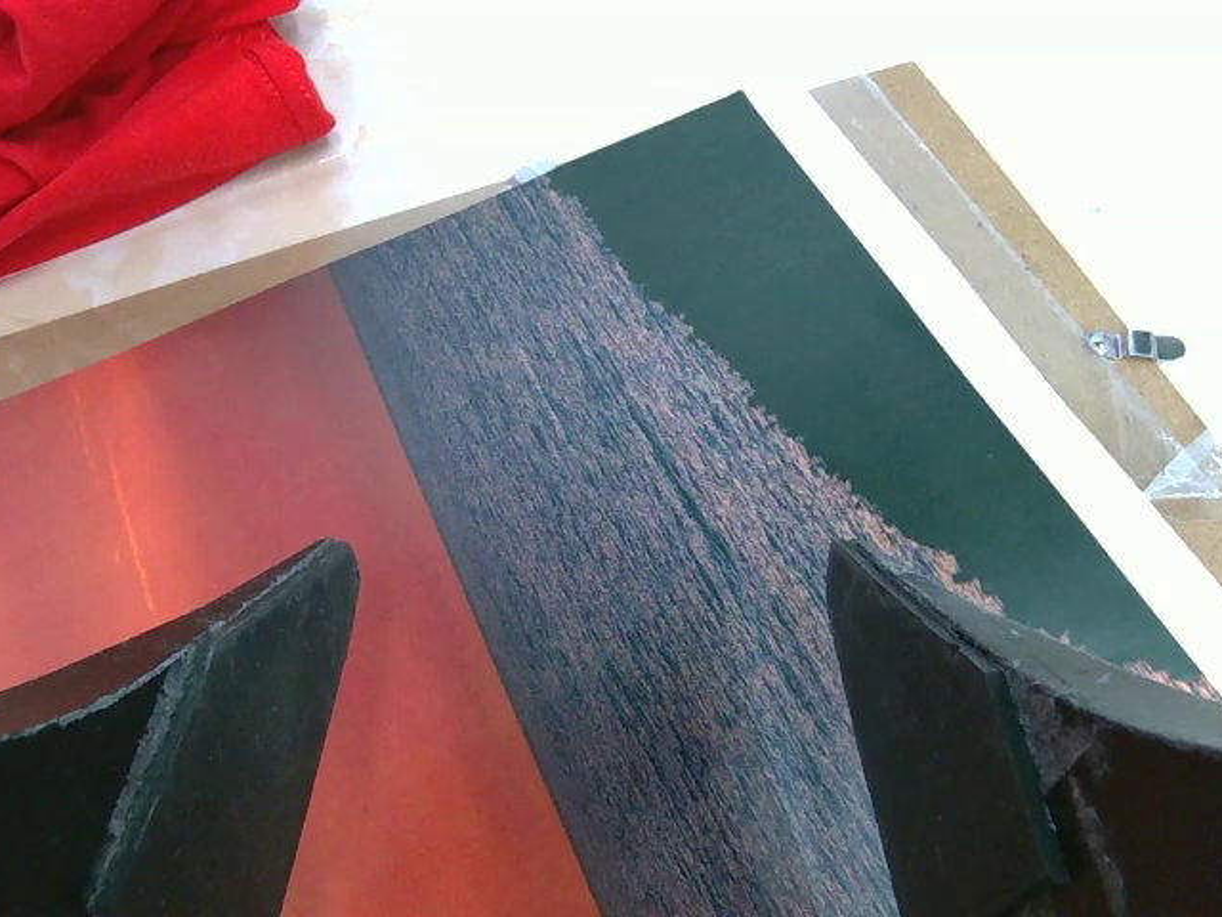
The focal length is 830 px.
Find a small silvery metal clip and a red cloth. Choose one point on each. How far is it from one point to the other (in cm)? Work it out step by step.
Small silvery metal clip: at (1138, 344), depth ~ 21.1 cm
Red cloth: at (111, 104), depth ~ 22.7 cm
Offset in the image plane ~ 28.4 cm
Depth offset = 22.7 - 21.1 = 1.6 cm
Total distance = sqrt(offset in the image plane**2 + depth offset**2) = sqrt(28.4**2 + 1.6**2) = 28.4 cm
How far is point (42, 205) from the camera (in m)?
0.225
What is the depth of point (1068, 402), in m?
0.204
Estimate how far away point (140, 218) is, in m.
0.249
